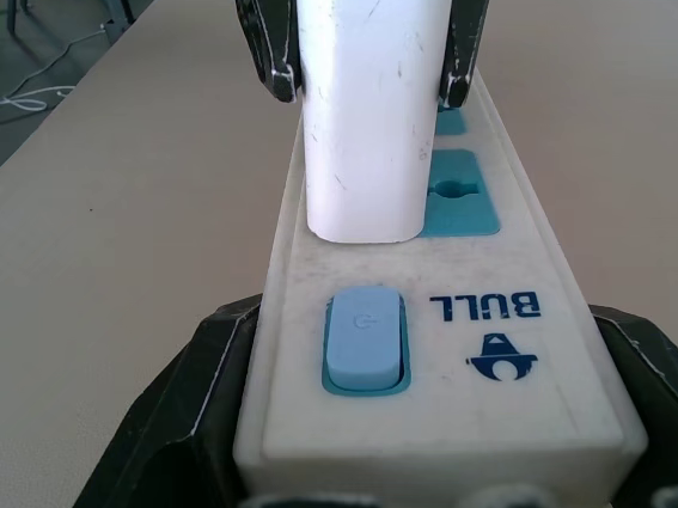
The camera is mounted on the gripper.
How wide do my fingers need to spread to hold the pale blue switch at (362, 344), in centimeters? 1.1 centimeters
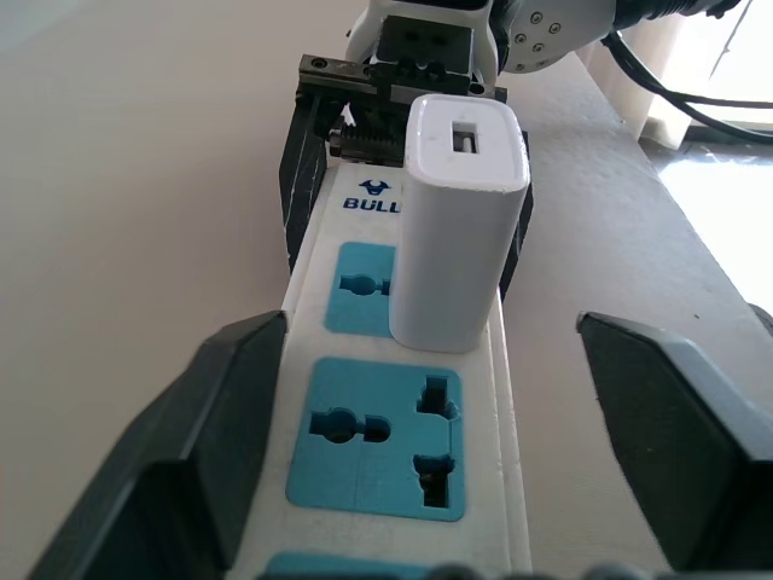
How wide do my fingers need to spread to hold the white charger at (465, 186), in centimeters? 2.1 centimeters
